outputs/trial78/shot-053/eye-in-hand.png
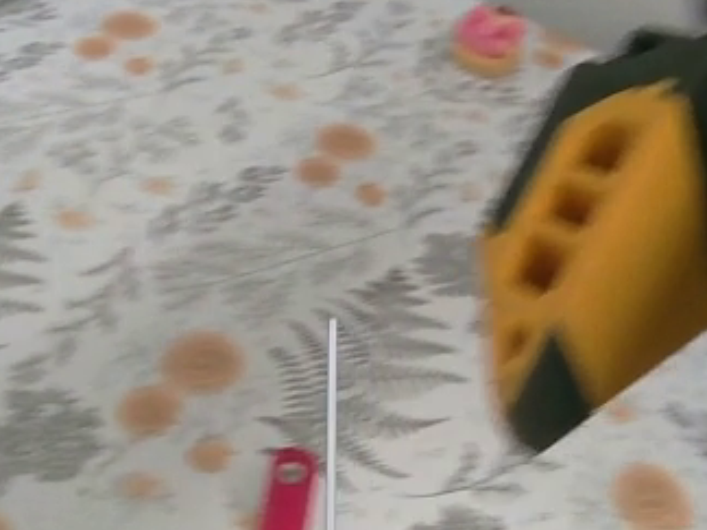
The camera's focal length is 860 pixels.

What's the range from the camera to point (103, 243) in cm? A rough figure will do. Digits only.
49

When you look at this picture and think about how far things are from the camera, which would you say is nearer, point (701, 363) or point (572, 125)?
point (572, 125)

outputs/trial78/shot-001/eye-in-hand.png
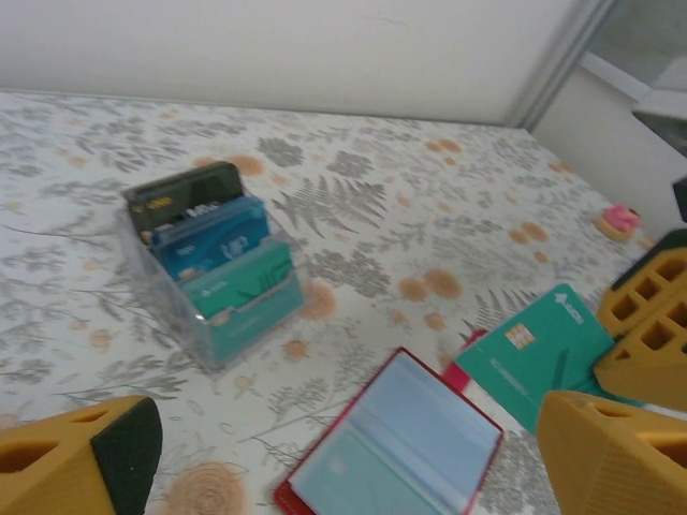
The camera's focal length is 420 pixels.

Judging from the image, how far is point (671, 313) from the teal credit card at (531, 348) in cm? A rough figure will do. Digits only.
5

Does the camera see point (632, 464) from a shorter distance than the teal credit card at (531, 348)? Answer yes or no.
yes

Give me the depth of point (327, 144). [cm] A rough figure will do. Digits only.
56

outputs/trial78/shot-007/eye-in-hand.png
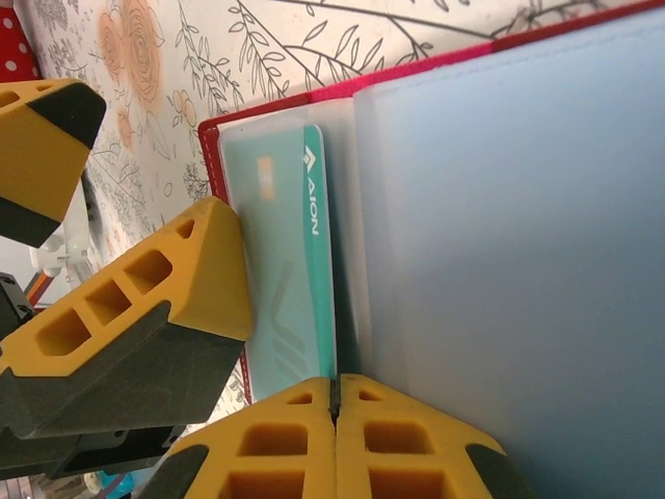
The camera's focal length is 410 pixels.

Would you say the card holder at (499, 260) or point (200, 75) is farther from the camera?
point (200, 75)

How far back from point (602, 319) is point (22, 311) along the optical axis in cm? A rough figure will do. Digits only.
11

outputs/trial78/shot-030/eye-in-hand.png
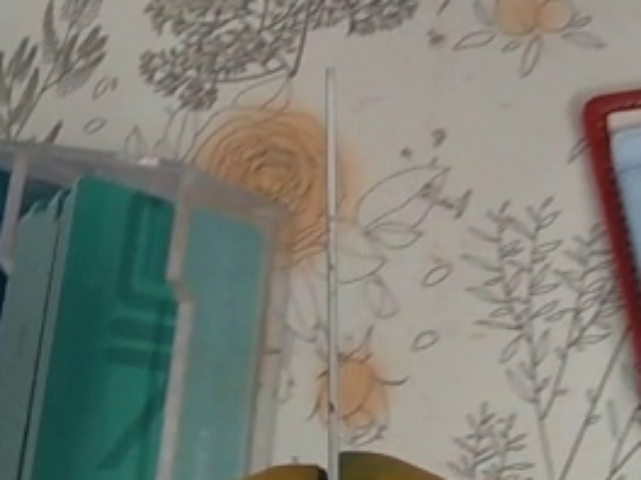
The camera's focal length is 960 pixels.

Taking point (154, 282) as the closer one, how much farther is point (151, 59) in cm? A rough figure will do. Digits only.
5

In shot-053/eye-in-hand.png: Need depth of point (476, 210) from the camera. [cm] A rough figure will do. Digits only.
57

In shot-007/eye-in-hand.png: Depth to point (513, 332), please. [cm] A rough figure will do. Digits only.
6

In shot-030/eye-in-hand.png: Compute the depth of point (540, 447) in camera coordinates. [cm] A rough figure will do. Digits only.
22

